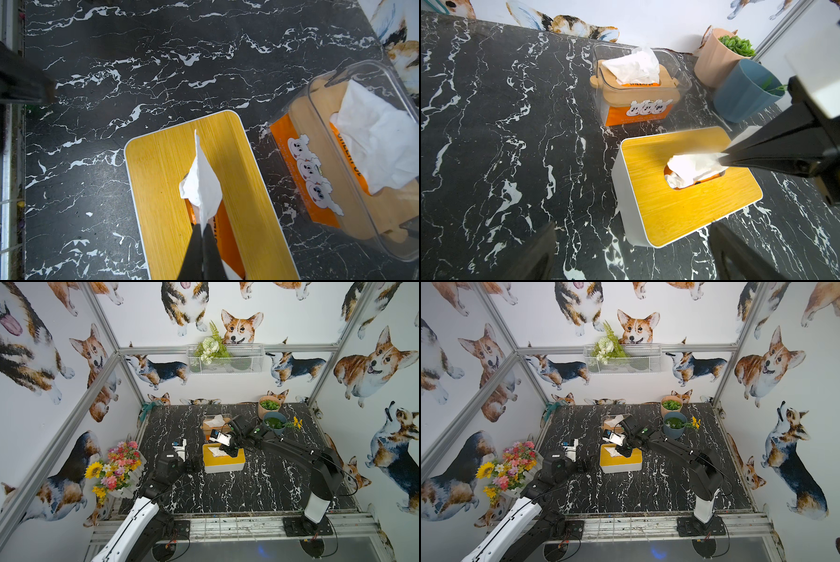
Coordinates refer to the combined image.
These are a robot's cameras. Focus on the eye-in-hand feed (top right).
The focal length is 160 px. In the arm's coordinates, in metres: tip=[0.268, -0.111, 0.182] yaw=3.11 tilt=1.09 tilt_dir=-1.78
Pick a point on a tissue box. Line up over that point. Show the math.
Tissue box: pixel (671, 205)
Where the gripper would land: (598, 245)
Gap right in the image ≈ 0.072 m
Gap up in the image ≈ 0.035 m
Image right, in the arm's axes = (cos(yaw), sin(yaw)) = (cos(3.11), sin(3.11)) = (-1.000, 0.032)
Image up, in the arm's axes = (-sin(yaw), cos(yaw)) = (-0.032, -1.000)
Move = gap right · image right + gap up · image up = 0.072 · (-1.000, 0.032) + 0.035 · (-0.032, -1.000) = (-0.073, -0.033) m
Target = tip + move = (0.268, -0.111) + (-0.073, -0.033) = (0.195, -0.144) m
Length of the move = √((-0.073)² + (-0.033)²) = 0.080 m
Lined up before the move (within 0.02 m)? 0.080 ≥ 0.02, so no
